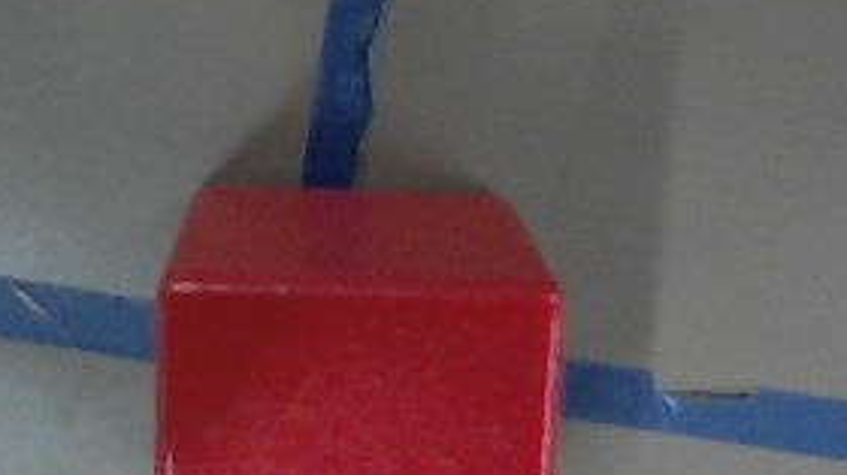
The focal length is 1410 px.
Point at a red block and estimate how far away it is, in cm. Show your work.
Pixel: (358, 391)
Opposite edges: (157, 416), (553, 427)
Apparent size = √((553 - 157)² + (427 - 416)²) = 396 px
True size ≈ 4.8 cm
Distance = focal length · true size / apparent size = 1410 · 4.8 / 396 = 17.1 cm
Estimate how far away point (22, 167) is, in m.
0.22
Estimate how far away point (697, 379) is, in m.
0.22
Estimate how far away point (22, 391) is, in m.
0.23
